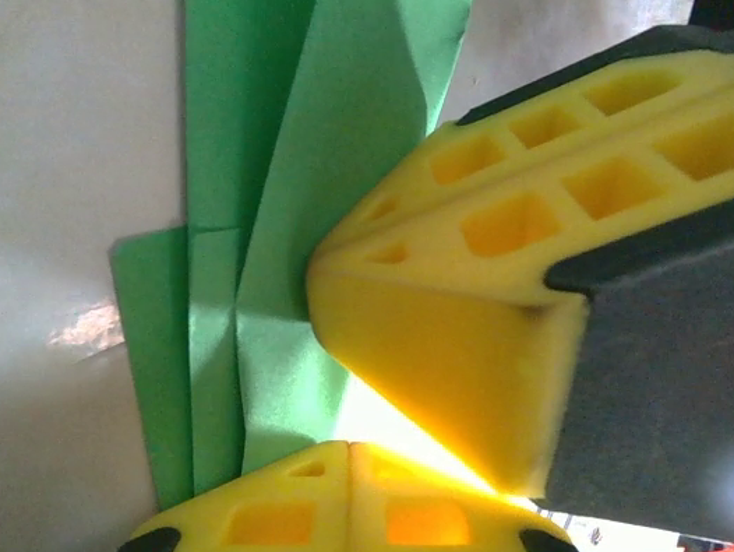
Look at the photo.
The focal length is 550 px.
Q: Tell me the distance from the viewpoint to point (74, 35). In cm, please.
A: 5.4 centimetres
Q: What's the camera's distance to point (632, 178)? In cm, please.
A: 6.5 centimetres
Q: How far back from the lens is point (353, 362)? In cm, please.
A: 8.0 centimetres
